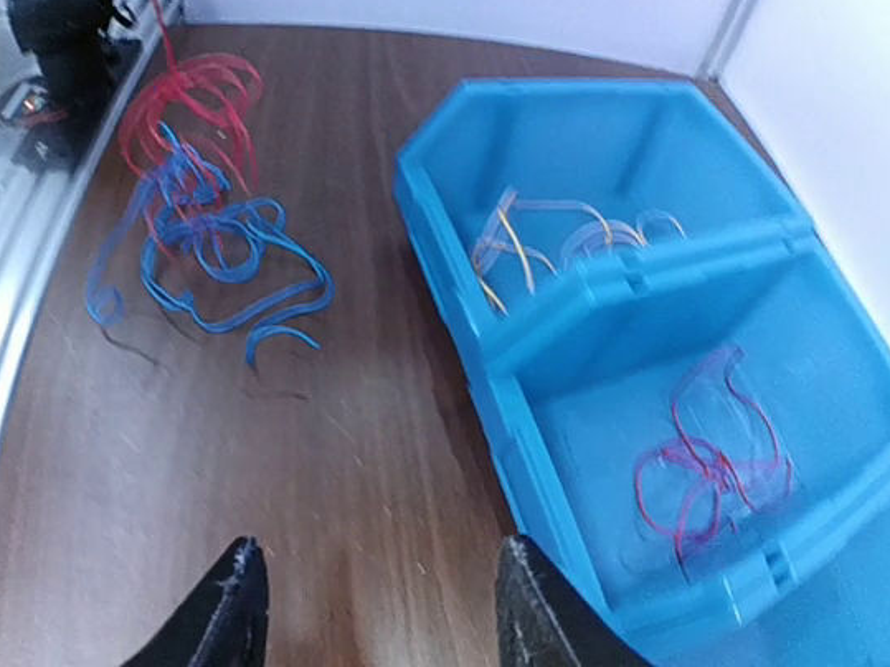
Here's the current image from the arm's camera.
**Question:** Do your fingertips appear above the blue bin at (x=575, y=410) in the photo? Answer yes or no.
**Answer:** No.

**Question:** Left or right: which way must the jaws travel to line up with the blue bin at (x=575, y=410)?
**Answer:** Confirmed: right.

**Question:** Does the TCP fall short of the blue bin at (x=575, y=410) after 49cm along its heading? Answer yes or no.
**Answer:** No

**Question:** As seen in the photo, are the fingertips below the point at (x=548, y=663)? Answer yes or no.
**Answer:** No.

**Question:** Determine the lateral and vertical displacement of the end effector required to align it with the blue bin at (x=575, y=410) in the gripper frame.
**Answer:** It's 12.2cm right and 12.2cm down in the gripper's frame.

